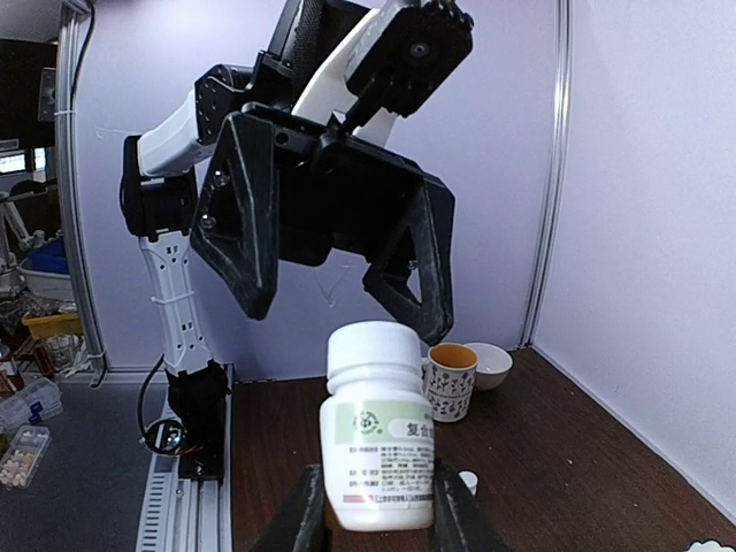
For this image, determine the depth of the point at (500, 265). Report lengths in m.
0.885 metres
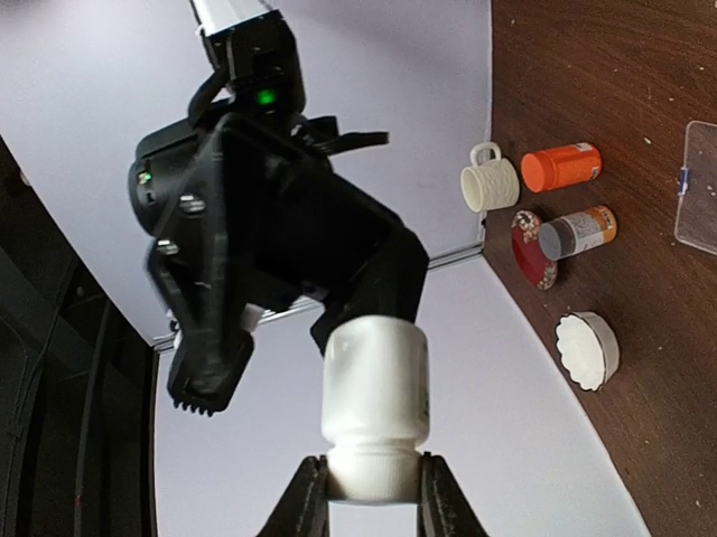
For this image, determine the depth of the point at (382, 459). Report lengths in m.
0.084 metres
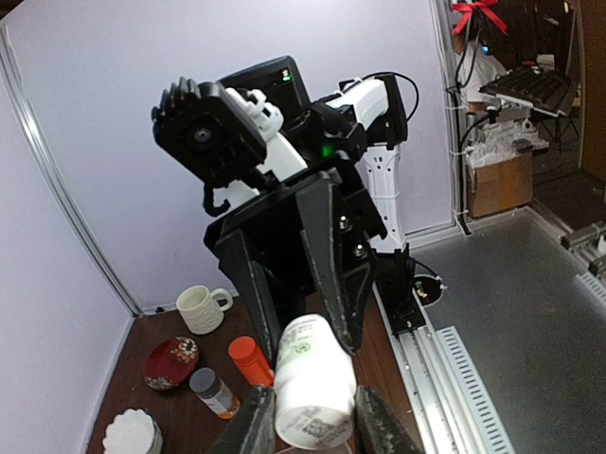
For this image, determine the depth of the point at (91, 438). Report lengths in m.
0.510 metres
